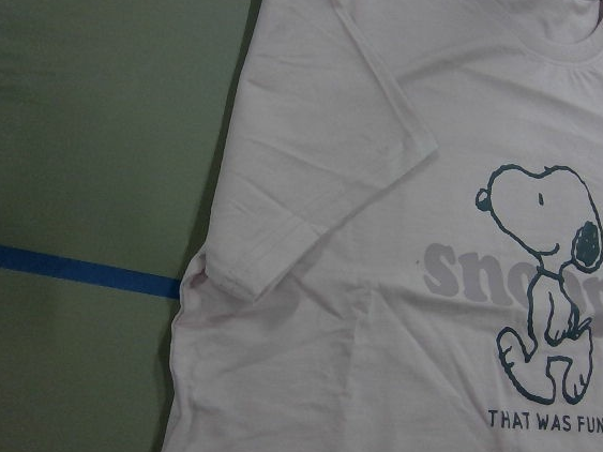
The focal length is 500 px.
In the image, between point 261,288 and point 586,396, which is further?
point 586,396

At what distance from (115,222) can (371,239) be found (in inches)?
5.77

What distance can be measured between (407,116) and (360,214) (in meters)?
0.079

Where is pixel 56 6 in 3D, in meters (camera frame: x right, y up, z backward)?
(-0.127, 0.114, -0.253)

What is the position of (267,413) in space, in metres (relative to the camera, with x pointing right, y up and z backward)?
(-0.018, -0.097, -0.259)

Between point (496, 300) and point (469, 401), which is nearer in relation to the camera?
point (469, 401)

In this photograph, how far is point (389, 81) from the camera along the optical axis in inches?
12.97

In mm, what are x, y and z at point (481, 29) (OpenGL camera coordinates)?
(135, 147, -375)

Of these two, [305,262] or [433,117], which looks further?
[433,117]

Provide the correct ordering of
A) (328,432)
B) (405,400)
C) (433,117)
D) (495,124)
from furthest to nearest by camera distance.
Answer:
(495,124) > (433,117) > (405,400) > (328,432)

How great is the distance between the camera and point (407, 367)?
297 millimetres

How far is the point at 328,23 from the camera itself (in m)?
0.320

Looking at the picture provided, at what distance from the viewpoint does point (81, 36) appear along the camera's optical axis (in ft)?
0.839

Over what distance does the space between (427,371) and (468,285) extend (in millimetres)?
63

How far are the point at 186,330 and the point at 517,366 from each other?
0.718 ft

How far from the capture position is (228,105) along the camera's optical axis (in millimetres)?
283

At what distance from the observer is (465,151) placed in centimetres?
34.6

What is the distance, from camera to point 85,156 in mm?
246

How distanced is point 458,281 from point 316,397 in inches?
4.78

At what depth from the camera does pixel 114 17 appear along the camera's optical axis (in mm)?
264

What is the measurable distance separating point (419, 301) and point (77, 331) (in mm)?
193

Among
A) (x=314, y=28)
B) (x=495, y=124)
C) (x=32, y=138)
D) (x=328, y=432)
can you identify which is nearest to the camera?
(x=32, y=138)

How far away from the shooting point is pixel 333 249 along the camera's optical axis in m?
0.291
